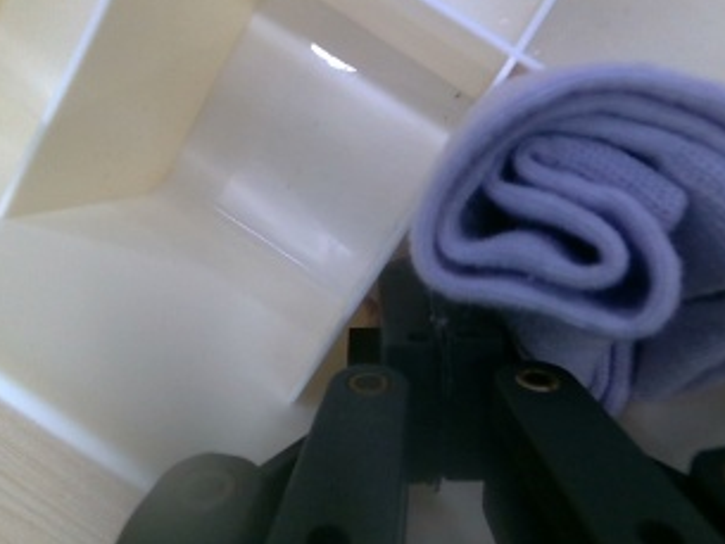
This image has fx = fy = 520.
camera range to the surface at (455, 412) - 8.1 centimeters
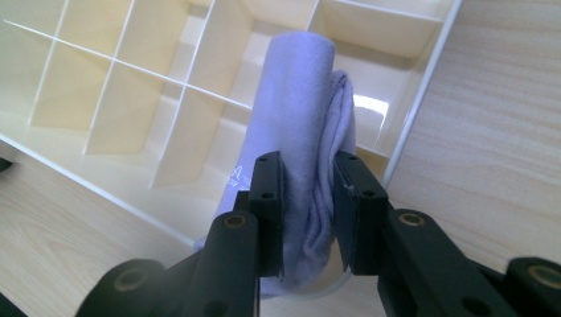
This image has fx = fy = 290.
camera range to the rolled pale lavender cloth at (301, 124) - 9.6 centimeters
